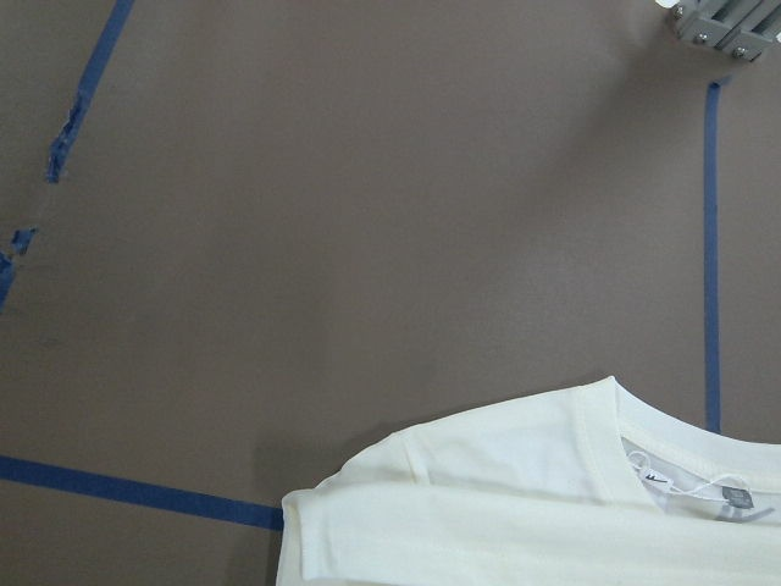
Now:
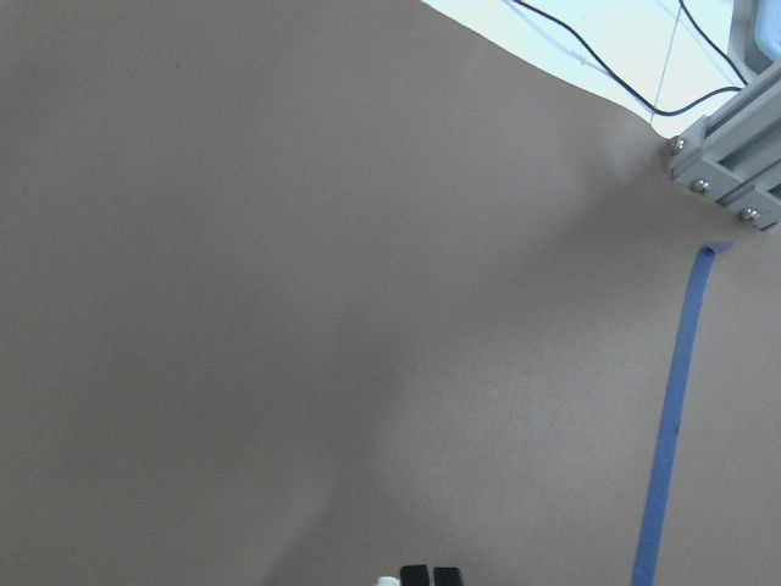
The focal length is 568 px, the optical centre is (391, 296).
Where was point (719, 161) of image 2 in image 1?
[712, 17]
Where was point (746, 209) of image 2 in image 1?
[736, 48]
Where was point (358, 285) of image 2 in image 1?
[486, 162]
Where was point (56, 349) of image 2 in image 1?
[326, 239]
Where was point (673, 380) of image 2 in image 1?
[706, 181]
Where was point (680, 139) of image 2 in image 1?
[679, 7]
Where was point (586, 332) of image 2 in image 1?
[641, 162]
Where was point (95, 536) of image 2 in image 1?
[389, 336]
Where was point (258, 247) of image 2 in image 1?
[417, 151]
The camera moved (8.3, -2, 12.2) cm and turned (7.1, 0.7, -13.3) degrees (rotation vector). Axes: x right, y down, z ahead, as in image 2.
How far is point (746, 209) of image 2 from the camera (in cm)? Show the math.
Match in image 1: (736, 48)
Lens distortion: small
With the camera's turn undone = (736, 48) rotated by (-7.1, -0.7, 13.3) degrees = (752, 209)
Shift in x = 752 - 746 = 6 px, too small to triangulate
Depth by eye ≈ 31.7 cm
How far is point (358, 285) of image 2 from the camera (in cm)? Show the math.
Match in image 1: (486, 162)
Lens distortion: small
With the camera's turn undone = (486, 162) rotated by (-7.1, -0.7, 13.3) degrees = (497, 258)
Shift in x = 497 - 358 = 139 px
Pixels from centre = 497 - 391 = 106 px
Depth = (focal length × move right - pixels from centre × move ahead) / shift = (568 × 8.3 - 106 × 12.2) / 139 = (4714.4 - 1293.2) / 139 = 3421.2 / 139 = 24.6 cm
